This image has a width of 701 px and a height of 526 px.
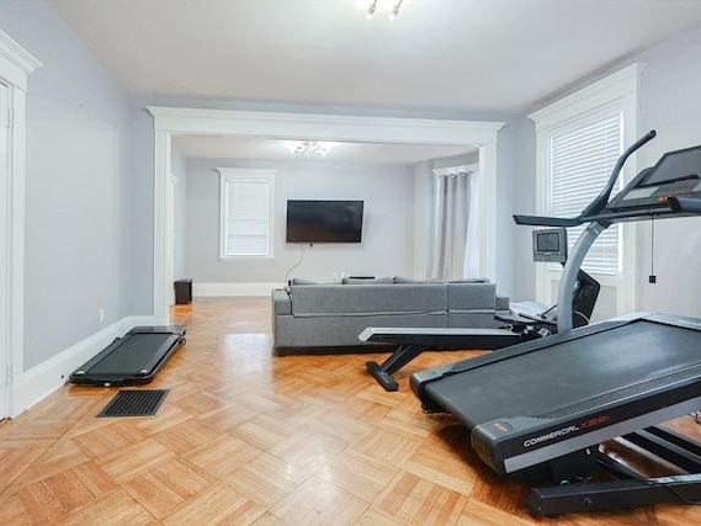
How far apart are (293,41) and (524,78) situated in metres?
2.33

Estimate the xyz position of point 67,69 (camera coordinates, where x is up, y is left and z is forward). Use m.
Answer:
(1.44, 2.10, 2.85)

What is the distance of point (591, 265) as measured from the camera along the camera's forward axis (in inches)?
150

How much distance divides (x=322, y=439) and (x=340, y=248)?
5942 mm

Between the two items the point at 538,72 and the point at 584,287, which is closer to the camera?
the point at 584,287

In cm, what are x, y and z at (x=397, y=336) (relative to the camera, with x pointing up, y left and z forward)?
(-52, -33, 270)

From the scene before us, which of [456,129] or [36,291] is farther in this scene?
[456,129]

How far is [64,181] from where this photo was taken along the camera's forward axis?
9.18 ft

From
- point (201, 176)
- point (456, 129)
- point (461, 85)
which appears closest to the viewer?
point (461, 85)

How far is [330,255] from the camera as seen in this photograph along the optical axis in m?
7.76

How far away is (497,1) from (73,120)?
3207mm

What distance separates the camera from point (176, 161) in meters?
6.66

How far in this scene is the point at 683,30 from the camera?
2958 mm

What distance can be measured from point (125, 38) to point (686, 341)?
4.27 meters

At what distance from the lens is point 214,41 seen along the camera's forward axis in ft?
10.2

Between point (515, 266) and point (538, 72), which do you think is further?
point (515, 266)

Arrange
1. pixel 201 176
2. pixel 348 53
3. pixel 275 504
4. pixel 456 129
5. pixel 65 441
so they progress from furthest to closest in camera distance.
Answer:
pixel 201 176 → pixel 456 129 → pixel 348 53 → pixel 65 441 → pixel 275 504

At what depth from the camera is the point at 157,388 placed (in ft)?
8.66

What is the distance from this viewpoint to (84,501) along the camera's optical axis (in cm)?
145

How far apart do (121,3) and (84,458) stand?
2848mm

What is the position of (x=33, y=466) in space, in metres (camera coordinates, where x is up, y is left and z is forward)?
(-0.90, 1.40, 1.70)

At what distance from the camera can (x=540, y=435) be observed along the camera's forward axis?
1424mm

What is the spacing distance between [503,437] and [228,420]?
4.86ft
